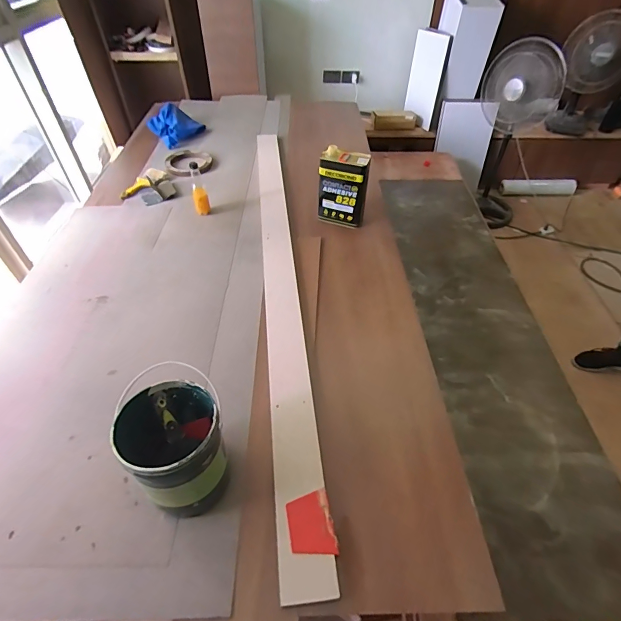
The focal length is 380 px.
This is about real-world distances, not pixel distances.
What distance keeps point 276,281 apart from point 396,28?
2.028 meters

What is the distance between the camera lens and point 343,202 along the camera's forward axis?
1.338 metres

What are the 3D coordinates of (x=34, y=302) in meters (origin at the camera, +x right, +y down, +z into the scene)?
(-0.863, -0.024, 1.188)

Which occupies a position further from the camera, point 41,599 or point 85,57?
point 85,57

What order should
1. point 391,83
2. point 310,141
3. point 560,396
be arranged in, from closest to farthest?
point 560,396
point 310,141
point 391,83

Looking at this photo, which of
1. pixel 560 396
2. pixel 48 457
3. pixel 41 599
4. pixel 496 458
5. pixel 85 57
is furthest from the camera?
pixel 85 57

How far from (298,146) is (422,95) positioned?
0.982m

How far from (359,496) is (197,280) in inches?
31.18

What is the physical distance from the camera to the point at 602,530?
94.1 centimetres

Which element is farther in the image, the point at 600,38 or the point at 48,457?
the point at 600,38

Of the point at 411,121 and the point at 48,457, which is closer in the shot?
the point at 48,457

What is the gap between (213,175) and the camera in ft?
5.527

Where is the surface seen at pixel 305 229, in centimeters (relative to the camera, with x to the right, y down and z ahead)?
(-1.7, -29.3, 137.4)

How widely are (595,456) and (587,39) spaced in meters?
2.240

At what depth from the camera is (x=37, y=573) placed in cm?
68.6

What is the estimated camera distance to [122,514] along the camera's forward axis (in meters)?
0.754

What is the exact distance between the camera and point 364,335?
1064 millimetres

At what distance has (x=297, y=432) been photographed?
33.20 inches

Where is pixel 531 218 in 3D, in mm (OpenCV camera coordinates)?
(1334, -553, 2296)

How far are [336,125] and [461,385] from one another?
4.898ft

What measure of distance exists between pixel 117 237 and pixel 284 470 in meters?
1.000

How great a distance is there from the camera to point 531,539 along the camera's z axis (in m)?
0.938

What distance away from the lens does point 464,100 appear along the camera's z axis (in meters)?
2.210
